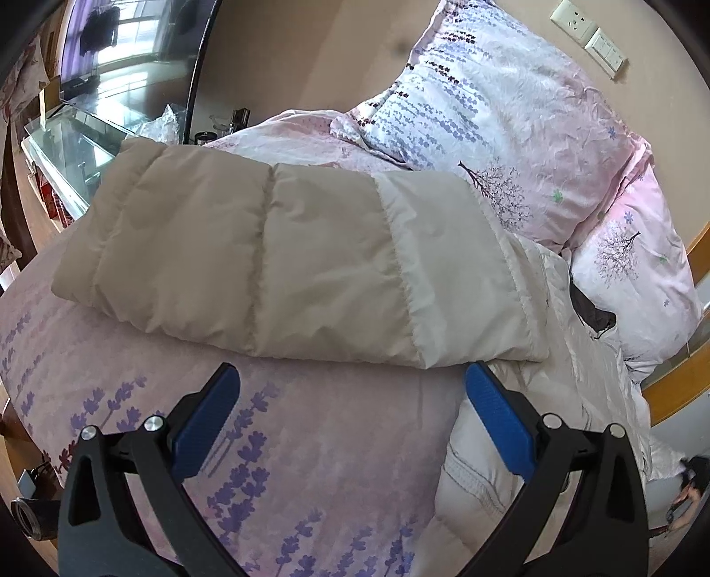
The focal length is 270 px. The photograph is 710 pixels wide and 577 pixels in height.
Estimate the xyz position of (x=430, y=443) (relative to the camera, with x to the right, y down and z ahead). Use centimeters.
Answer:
(4.9, 9.7, 15.0)

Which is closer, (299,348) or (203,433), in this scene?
(203,433)

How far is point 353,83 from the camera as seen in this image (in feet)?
1.430

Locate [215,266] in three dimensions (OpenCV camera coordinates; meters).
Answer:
(-0.072, -0.013, 0.132)

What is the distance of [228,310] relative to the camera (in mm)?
125

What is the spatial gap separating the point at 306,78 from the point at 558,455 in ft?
2.173

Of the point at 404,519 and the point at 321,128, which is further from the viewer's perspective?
the point at 321,128

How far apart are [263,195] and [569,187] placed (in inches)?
17.83

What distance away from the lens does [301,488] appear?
0.107m

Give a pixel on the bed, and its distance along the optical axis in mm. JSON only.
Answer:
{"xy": [310, 444], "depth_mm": 124}

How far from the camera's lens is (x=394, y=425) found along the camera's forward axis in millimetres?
148

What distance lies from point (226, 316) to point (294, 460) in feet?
0.261

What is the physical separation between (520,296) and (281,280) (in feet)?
0.547

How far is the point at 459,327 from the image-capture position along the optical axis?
0.511ft

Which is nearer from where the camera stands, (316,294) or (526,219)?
(316,294)

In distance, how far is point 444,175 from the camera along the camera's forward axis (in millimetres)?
236

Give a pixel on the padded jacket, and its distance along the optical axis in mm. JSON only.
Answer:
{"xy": [284, 262], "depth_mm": 150}

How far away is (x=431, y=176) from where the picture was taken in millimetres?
234

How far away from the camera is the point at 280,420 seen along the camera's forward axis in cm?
12.5
